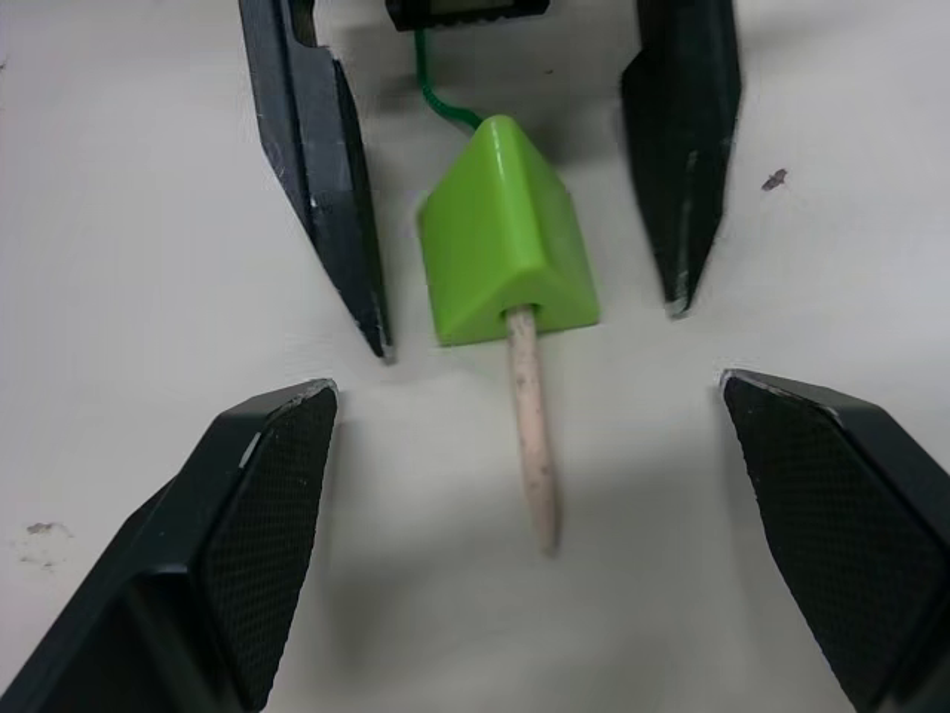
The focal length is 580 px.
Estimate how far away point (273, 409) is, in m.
0.077
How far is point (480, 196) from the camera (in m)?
0.097
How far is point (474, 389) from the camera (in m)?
0.110
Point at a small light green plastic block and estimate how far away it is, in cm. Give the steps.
Location: (502, 244)
Opposite edges: (484, 121), (514, 304)
Size in the image = sqrt((514 - 484)^2 + (304 - 121)^2) = 185 px
True size ≈ 3.1 cm
Depth = focal length * true size / size in the image = 580 * 3.1 / 185 = 9.7 cm
